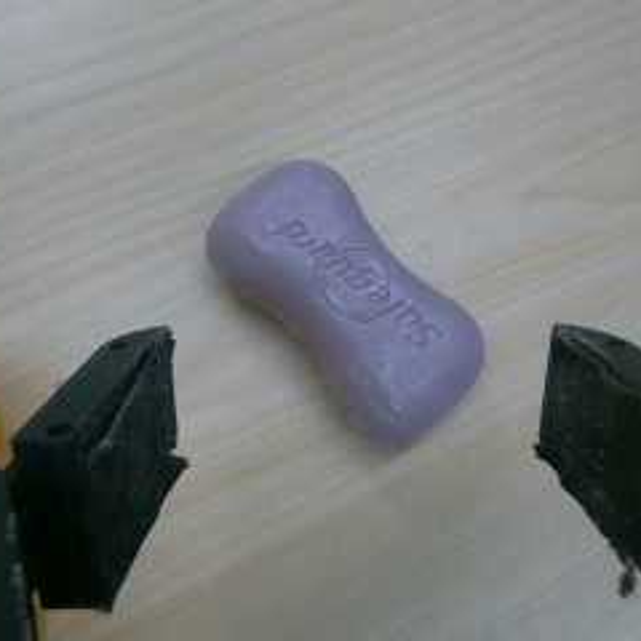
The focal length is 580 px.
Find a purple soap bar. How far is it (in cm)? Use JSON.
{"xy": [391, 340], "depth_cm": 16.7}
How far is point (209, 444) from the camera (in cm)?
18.4
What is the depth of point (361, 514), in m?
0.185
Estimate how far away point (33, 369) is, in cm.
18.1
